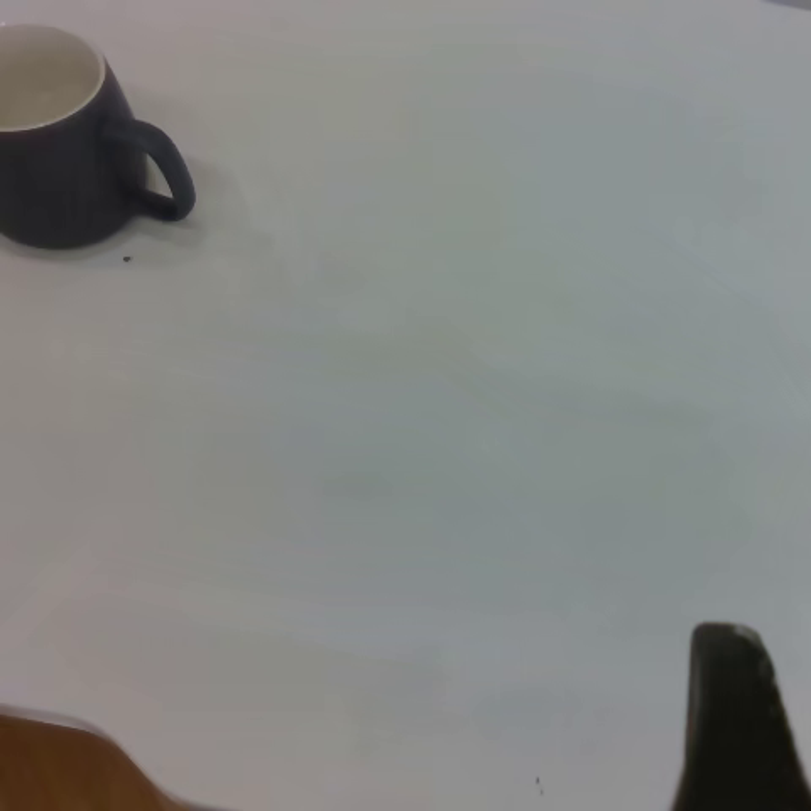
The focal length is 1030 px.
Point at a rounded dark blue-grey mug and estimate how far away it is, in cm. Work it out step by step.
Location: (76, 147)
Edges: (97, 51), (97, 240)
Span in pixels = 240 − 51 = 189 px
True span ≈ 9.9 cm
Distance from the camera = focal length × true span / span in pixels = 1030 × 9.9 / 189 = 54.0 cm
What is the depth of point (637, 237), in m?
0.61
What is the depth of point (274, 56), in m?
0.66
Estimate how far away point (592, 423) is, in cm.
54.6
